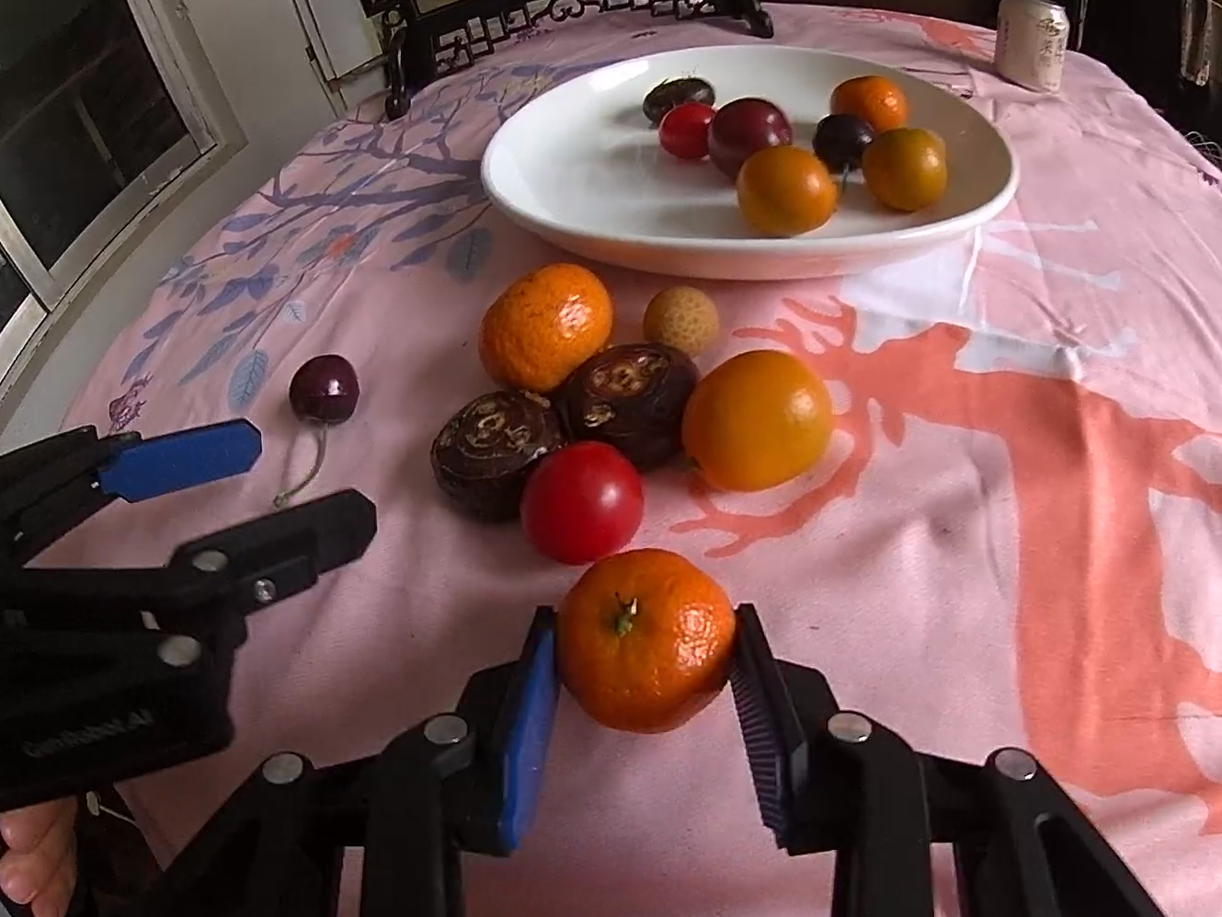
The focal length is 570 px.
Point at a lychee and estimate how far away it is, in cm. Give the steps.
Location: (679, 322)
Opposite edges: (647, 305), (719, 332)
Size in the image = √((719 - 647)² + (332 - 305)²) = 77 px
Actual size ≈ 2.4 cm
Depth = focal length × actual size / size in the image = 570 × 2.4 / 77 = 17.8 cm
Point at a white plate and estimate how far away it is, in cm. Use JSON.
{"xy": [567, 189], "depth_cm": 24.8}
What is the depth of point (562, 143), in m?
0.271
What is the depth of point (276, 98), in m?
0.927
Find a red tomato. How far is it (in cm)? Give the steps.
Location: (580, 500)
Opposite edges: (524, 530), (640, 476)
Size in the image = √((640 - 524)² + (530 - 476)²) = 128 px
Actual size ≈ 3.2 cm
Depth = focal length × actual size / size in the image = 570 × 3.2 / 128 = 14.2 cm
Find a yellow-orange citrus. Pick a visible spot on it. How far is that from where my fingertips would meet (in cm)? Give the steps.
Where the fingertips would meet: at (654, 635), depth ≈ 12.9 cm
Yellow-orange citrus: at (755, 419), depth ≈ 13.6 cm
Forward = object depth - fingertip depth = 13.6 - 12.9 = 0.7 cm
Right of the fingertips ≈ 2.4 cm
Down from the fingertips ≈ -5.1 cm
Straight-line distance = √(forward² + right² + down²) = √(0.7² + 2.4² + (-5.1)²) = 5.7 cm
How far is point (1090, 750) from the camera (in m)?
0.098
